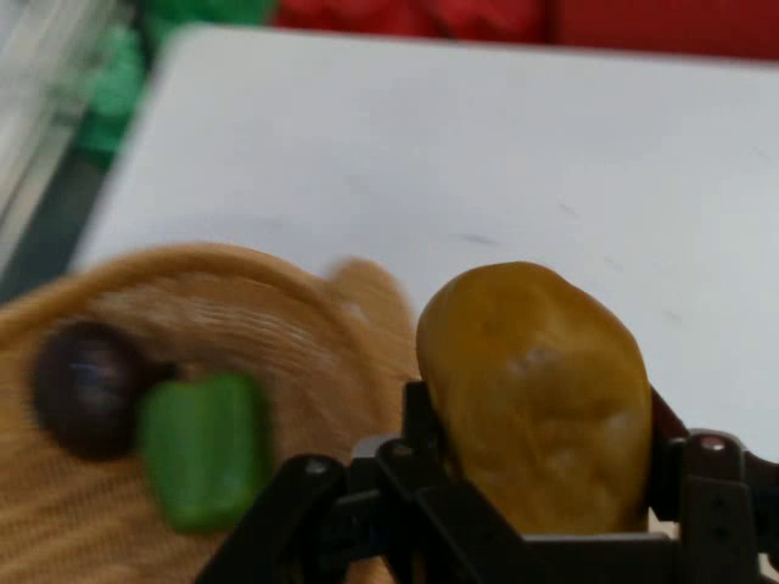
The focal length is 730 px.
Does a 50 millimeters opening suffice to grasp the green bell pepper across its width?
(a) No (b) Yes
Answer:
a
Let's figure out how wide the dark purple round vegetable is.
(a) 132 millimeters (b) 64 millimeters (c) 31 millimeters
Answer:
b
